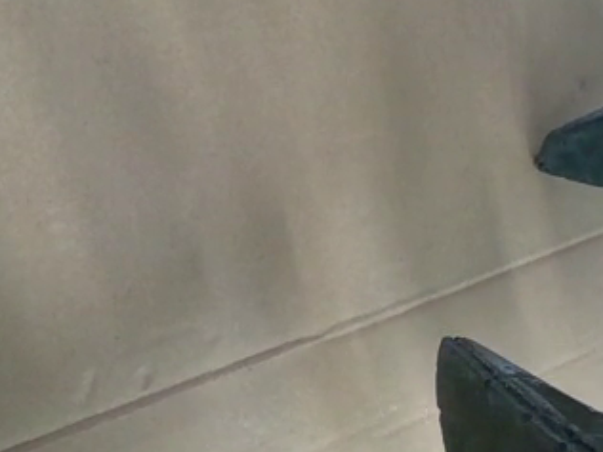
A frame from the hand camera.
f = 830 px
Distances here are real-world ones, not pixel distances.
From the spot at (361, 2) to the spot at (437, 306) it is 7.8 cm.
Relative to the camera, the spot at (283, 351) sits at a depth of 18.8 cm.
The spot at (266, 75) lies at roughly 18.0 cm from the camera.
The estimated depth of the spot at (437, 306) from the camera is 21.5 cm.
